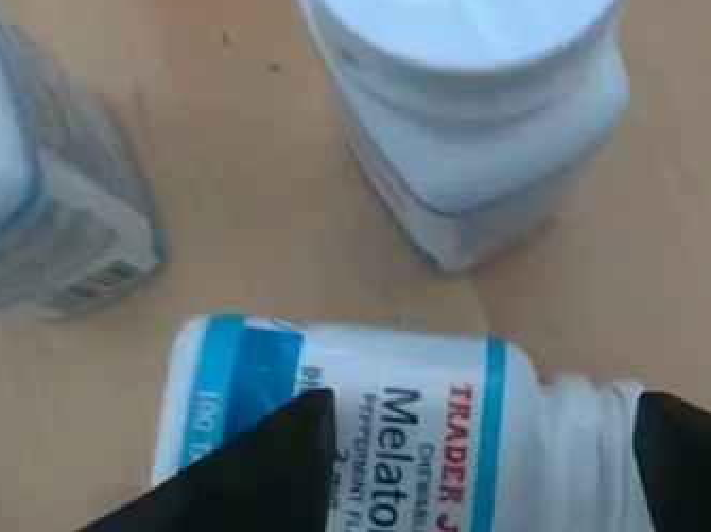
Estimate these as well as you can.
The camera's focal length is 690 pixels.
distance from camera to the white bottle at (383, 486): 10.4 cm
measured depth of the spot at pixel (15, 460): 15.5 cm
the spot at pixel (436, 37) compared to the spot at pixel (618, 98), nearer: the spot at pixel (436, 37)
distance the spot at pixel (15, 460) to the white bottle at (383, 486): 9.4 cm
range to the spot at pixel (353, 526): 10.4 cm
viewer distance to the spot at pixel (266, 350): 11.1 cm
